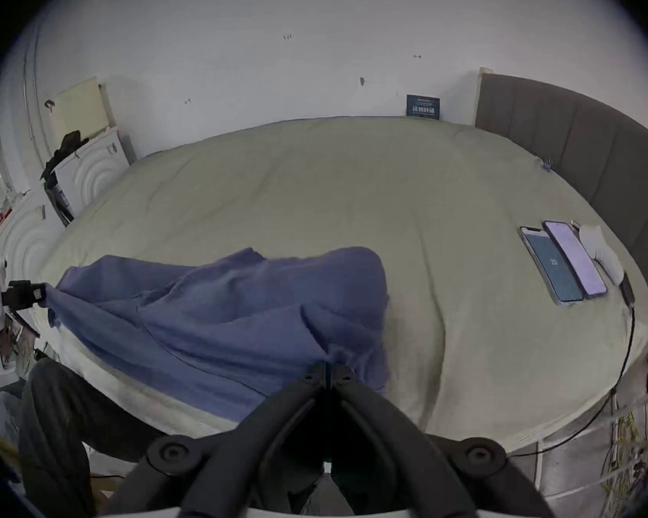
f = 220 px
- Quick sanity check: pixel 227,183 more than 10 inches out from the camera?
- Yes
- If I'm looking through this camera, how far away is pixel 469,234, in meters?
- 0.255 meters
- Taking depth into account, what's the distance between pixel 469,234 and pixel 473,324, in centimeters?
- 13.9 centimeters
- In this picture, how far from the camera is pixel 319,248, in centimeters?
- 26.2 centimeters
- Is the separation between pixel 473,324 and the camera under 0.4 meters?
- Yes
